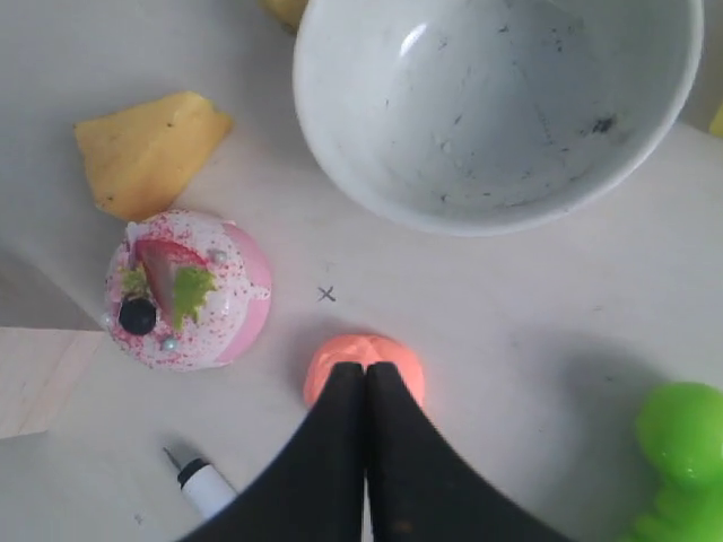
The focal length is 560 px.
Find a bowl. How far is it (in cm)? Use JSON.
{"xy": [465, 117], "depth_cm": 22.2}
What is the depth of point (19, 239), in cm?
30.6
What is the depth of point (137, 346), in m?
0.22
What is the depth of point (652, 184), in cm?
20.1
